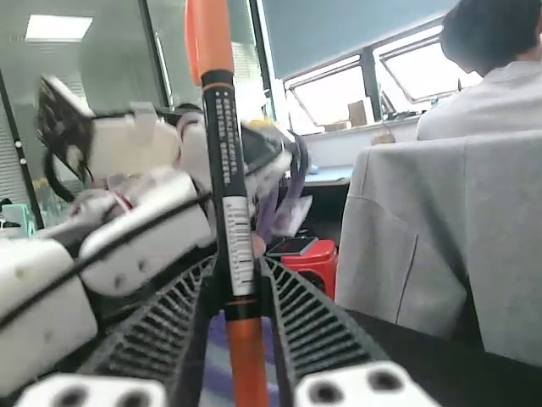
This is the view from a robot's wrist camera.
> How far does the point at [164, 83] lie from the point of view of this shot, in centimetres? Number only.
338.3
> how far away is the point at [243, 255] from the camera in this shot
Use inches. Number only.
5.2
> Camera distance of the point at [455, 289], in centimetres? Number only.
51.5
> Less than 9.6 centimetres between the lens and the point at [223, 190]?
no
